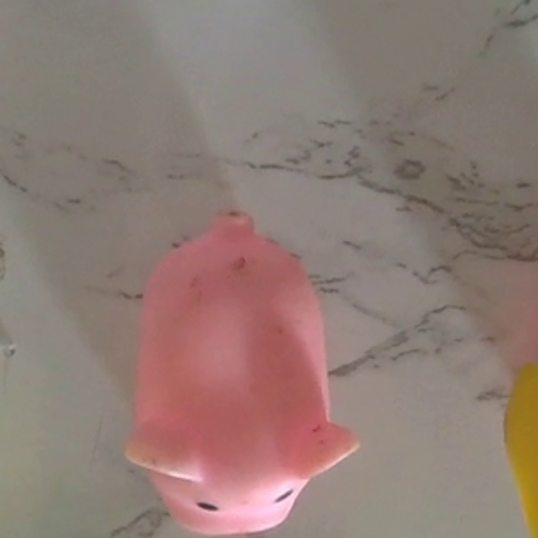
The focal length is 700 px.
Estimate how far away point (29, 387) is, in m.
0.120
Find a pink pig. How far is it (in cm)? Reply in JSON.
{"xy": [233, 432], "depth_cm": 9.7}
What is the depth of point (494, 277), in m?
0.132
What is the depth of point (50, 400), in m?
0.120
